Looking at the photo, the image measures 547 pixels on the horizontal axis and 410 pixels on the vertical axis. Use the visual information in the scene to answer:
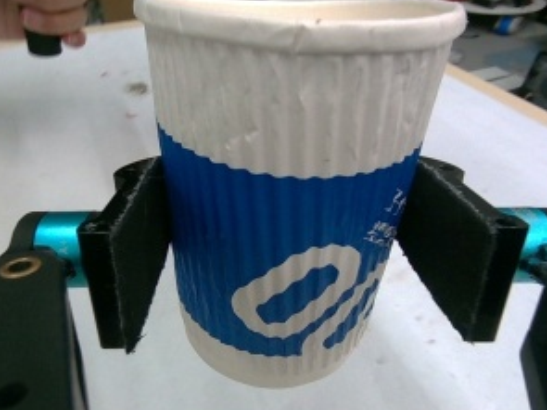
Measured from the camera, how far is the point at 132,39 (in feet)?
1.657

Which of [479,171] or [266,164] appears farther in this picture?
[479,171]

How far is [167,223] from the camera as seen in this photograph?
0.096 meters

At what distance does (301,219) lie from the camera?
0.076 meters

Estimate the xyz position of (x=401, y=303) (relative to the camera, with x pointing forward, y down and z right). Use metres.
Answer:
(0.239, 0.057, 0.074)

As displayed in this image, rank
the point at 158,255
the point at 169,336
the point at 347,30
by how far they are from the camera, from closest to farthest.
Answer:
1. the point at 347,30
2. the point at 158,255
3. the point at 169,336

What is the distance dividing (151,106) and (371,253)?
0.346 metres

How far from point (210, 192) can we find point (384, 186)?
34 mm

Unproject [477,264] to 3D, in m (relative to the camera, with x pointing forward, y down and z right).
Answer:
(0.074, 0.011, 0.036)

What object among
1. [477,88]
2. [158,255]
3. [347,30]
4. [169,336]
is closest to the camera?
[347,30]

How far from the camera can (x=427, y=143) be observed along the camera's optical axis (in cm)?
36.8

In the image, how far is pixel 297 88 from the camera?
2.43 inches

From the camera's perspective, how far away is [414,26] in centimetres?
6.1

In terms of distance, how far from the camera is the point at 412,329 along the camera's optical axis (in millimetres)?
227

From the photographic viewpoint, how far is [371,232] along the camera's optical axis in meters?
0.085

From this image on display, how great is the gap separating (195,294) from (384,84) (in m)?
0.062

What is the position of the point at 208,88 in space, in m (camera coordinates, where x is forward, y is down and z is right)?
(0.066, -0.019, -0.011)

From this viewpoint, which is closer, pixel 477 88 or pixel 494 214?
pixel 494 214

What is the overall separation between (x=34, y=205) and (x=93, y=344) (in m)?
0.128

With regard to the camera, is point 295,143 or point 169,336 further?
point 169,336

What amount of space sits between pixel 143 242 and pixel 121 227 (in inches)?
0.45

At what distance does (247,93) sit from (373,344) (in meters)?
0.189

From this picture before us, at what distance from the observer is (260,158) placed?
2.74 inches
